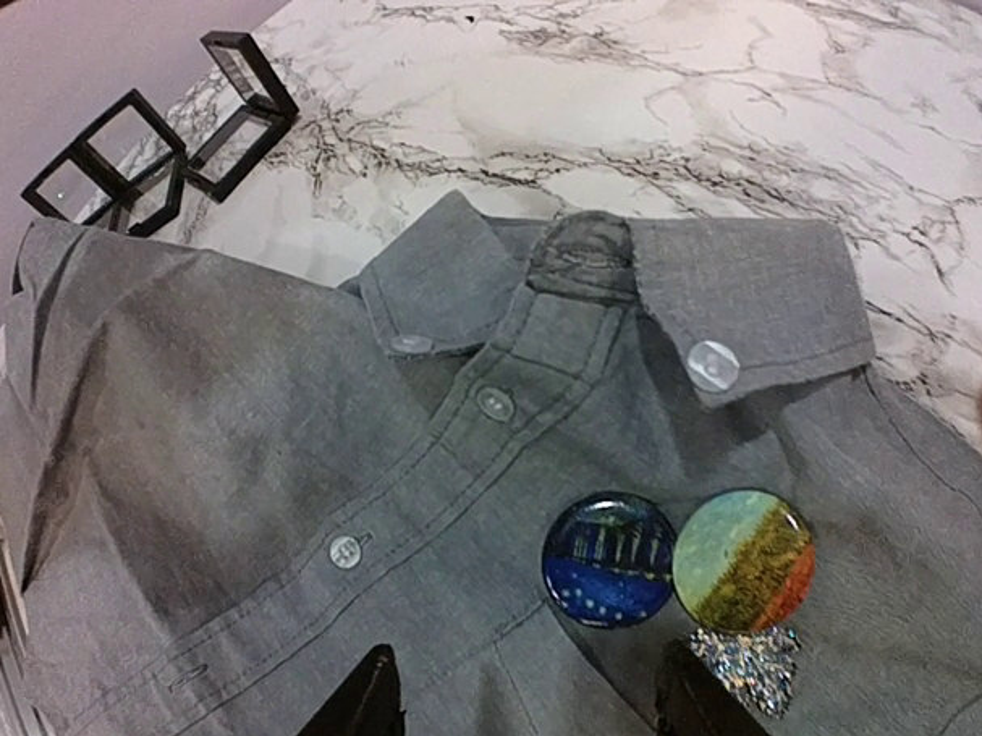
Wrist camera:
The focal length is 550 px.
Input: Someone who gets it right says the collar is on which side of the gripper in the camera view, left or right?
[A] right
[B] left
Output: A
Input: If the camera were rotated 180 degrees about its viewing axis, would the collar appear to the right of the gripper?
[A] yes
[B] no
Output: B
